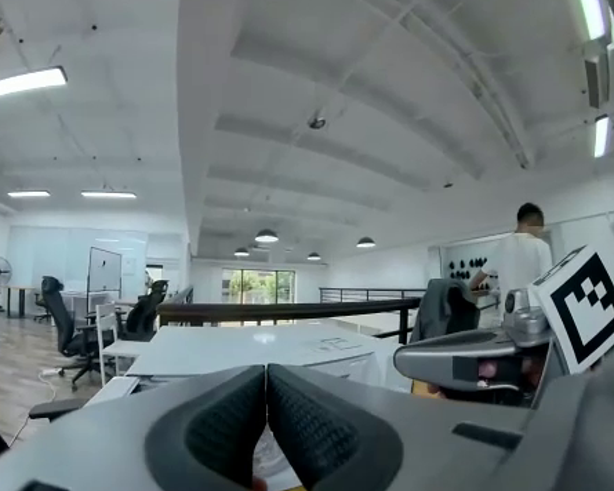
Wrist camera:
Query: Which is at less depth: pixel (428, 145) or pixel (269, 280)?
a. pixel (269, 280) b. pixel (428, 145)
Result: b
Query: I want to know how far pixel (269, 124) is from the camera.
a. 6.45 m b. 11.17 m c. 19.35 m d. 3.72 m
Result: d
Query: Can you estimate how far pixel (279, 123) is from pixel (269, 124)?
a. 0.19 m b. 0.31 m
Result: a
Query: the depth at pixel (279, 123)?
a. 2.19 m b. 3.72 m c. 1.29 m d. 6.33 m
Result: b
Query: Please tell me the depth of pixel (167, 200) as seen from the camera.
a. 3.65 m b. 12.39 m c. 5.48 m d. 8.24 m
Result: c
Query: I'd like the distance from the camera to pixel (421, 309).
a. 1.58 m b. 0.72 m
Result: a
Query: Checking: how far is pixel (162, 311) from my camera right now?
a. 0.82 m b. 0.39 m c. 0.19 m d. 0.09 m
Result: a
